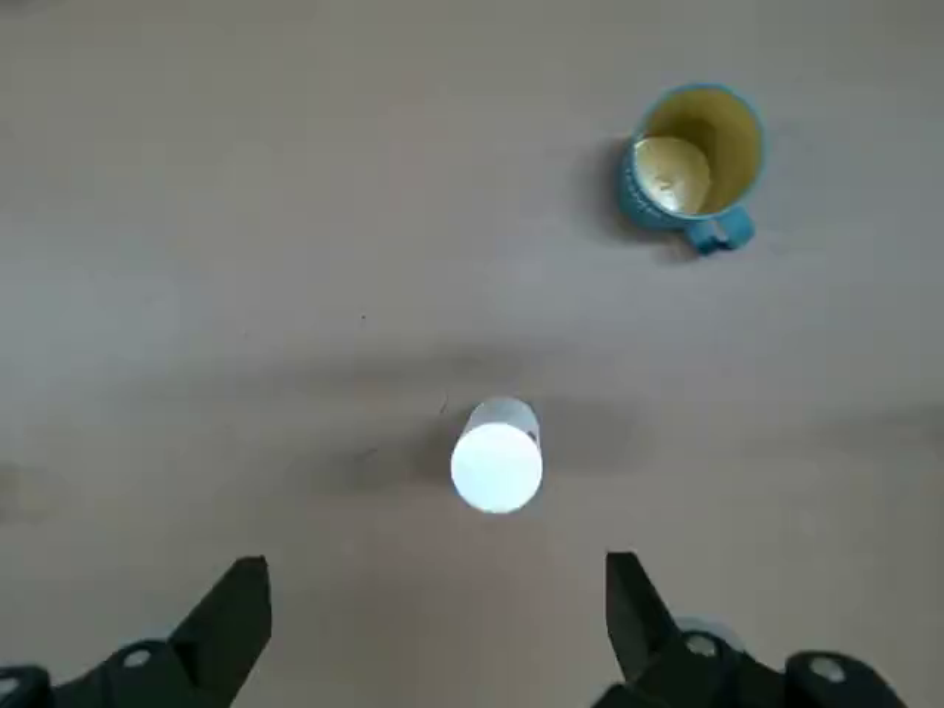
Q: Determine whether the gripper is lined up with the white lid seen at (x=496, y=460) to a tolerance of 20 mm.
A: Nope.
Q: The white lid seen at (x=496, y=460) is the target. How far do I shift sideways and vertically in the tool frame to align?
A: Right: 2.2 cm / down: 3.2 cm.
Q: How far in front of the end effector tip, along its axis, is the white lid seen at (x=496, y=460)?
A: About 19.4 cm.
